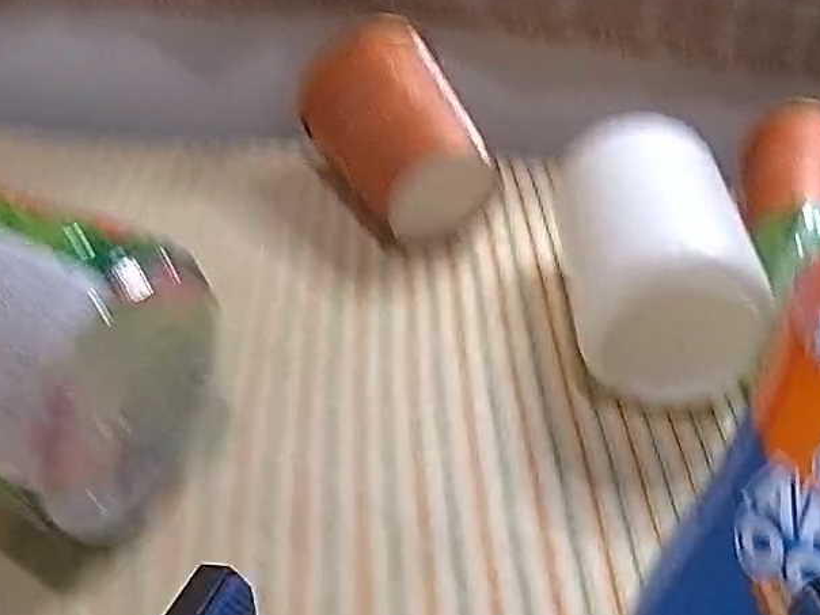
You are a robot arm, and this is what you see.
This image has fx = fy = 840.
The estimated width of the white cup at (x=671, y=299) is 6.7 cm.
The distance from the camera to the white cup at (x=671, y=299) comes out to 27.0 cm.
